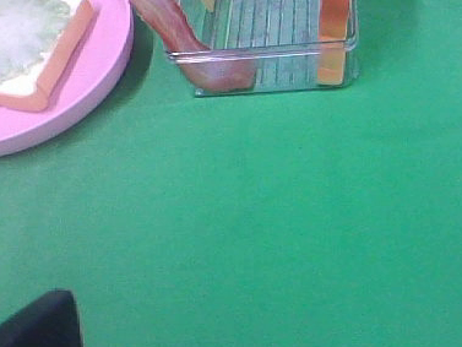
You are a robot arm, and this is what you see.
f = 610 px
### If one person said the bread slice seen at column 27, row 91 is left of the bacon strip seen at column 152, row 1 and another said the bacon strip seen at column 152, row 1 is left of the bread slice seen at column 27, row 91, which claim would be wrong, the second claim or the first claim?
The second claim

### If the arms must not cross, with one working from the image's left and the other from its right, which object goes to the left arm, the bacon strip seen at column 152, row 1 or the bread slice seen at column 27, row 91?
The bread slice

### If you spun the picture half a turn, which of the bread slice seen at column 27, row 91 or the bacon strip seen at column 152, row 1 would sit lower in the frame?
The bacon strip

